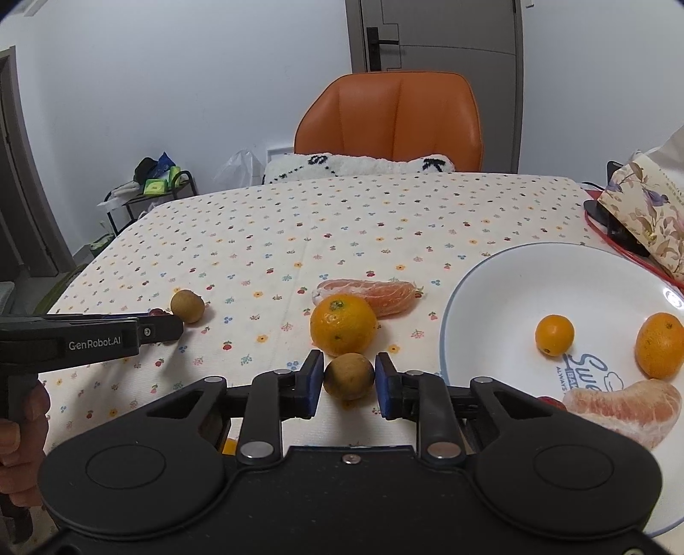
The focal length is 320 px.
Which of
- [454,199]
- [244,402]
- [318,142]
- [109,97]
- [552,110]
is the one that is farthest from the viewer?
[109,97]

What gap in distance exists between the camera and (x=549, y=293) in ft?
0.636

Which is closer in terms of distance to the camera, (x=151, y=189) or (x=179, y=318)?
(x=179, y=318)

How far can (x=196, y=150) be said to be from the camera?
1587 mm

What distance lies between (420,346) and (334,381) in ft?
0.229

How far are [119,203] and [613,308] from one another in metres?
2.186

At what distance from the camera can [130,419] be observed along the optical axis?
0.186 feet

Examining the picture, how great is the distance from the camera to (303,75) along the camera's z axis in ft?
4.431

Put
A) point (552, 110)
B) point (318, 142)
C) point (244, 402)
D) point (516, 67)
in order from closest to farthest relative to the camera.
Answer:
point (244, 402), point (318, 142), point (552, 110), point (516, 67)

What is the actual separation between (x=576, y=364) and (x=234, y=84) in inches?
70.83

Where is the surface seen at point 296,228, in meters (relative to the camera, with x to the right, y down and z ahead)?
(-0.060, -0.058, 0.338)

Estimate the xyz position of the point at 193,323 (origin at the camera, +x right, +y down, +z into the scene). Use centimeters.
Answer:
(-12.5, 3.3, 22.9)

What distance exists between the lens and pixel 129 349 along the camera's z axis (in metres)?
0.134

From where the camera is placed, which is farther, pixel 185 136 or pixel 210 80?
pixel 185 136

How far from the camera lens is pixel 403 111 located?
687 mm

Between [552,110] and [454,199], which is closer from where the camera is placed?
[454,199]

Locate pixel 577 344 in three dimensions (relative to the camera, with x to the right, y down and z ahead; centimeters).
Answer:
(14.8, 4.1, 16.8)

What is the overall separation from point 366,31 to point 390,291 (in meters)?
1.566

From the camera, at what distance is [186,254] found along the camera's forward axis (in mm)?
320

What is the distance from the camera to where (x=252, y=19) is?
114.3cm

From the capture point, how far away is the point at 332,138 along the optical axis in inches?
29.64

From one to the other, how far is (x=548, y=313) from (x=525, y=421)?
15.9cm

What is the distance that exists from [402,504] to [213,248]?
33.0cm
